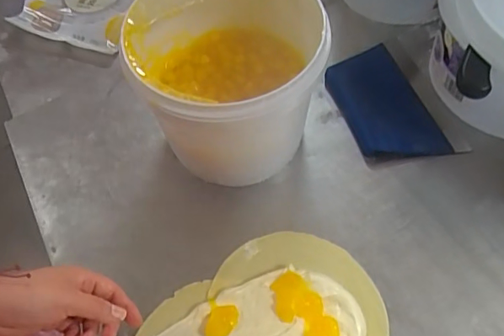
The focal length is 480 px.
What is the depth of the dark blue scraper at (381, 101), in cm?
59.0
